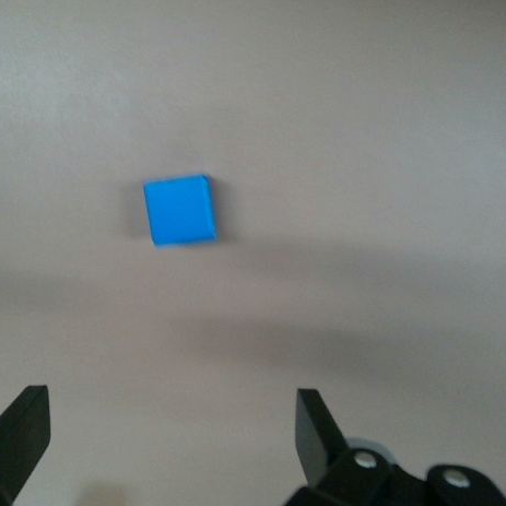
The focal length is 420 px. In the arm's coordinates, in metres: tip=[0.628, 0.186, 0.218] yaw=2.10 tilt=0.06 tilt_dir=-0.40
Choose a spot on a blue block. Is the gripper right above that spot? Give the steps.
Blue block: pixel (178, 202)
Spot straight below the gripper: (201, 274)
Gap right in the image ≈ -0.014 m
Gap up in the image ≈ 0.067 m
Image right, in the arm's axes = (cos(yaw), sin(yaw)) = (cos(2.10), sin(2.10)) = (-0.505, 0.863)
Image up, in the arm's axes = (-sin(yaw), cos(yaw)) = (-0.863, -0.505)
Move = gap right × image right + gap up × image up = -0.014 × (-0.505, 0.863) + 0.067 × (-0.863, -0.505) = (-0.051, -0.046) m
Target = tip + move = (0.628, 0.186) + (-0.051, -0.046) = (0.577, 0.140) m
Distance to move = √((-0.051)² + (-0.046)²) = 0.069 m
Lined up (within 0.02 m)? 0.069 ≥ 0.02, so no
